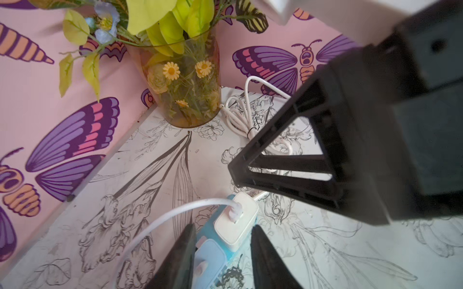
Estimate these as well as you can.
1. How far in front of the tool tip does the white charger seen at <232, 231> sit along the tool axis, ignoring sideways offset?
~1.5 in
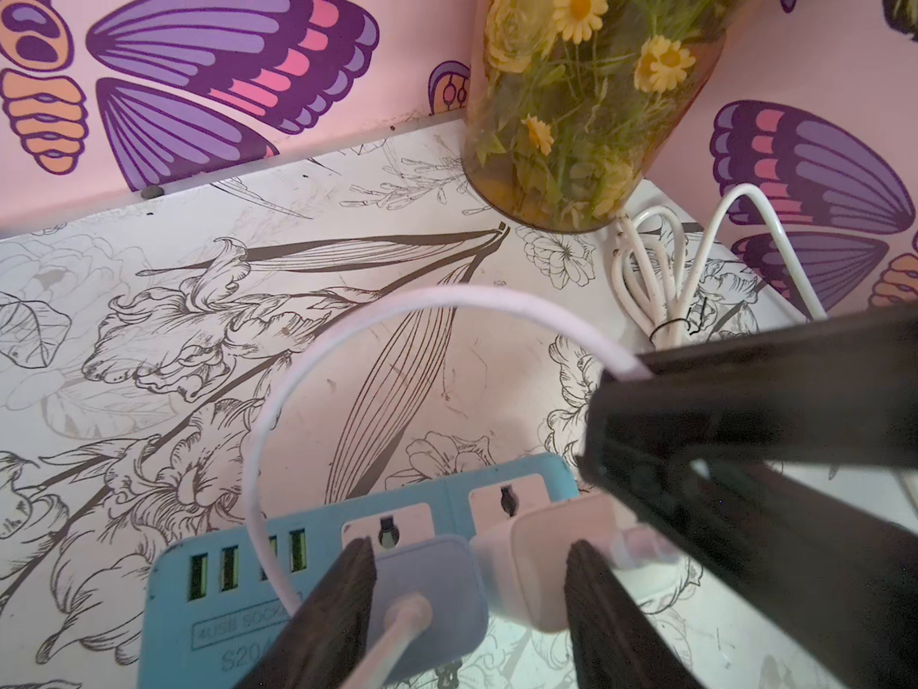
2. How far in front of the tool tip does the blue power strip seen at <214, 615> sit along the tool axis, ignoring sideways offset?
~0.5 in
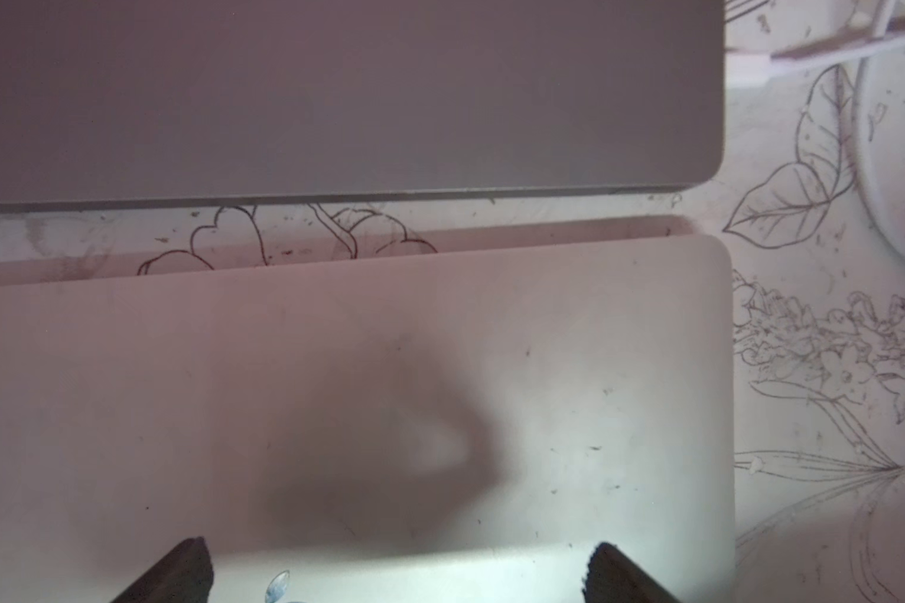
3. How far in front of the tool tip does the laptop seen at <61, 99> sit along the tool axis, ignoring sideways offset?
~2.4 in
